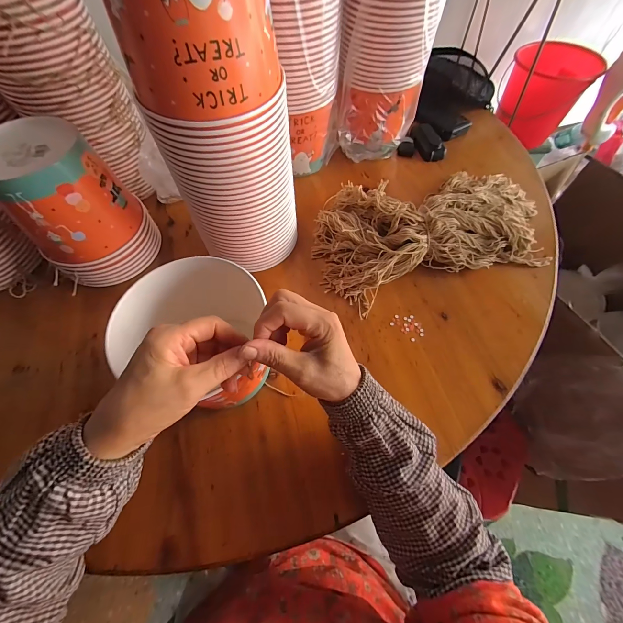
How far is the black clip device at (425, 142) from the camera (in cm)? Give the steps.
Endpoints: (413, 123), (439, 160)
Physical span: about 10.2 cm
Span in the image = sqrt((439 - 413)^2 + (160 - 123)^2) = 45 px
Focal length: about 290 px
Distance = focal length * physical span / span in the image = 290 * 10.2 / 45 = 65.7 cm
